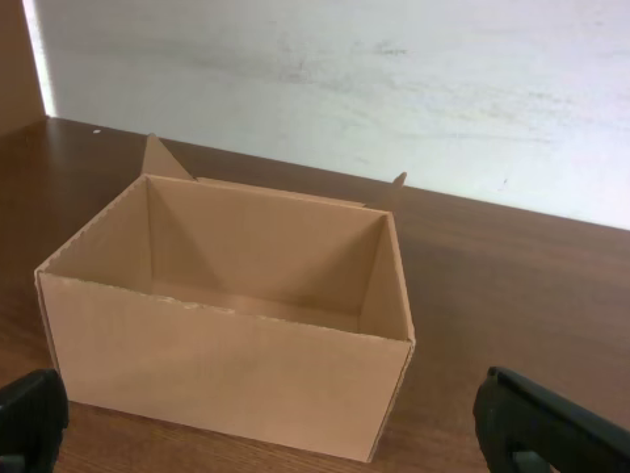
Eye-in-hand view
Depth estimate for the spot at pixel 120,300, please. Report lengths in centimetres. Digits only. 20.8
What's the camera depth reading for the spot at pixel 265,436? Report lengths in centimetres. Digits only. 25.4
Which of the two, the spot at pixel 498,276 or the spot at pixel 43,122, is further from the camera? spot at pixel 43,122
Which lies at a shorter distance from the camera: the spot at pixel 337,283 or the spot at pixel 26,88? spot at pixel 337,283
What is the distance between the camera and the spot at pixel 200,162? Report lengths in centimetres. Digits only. 59.4
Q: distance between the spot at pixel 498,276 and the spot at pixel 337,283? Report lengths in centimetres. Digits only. 19.5
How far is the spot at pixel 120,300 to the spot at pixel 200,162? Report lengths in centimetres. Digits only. 41.5
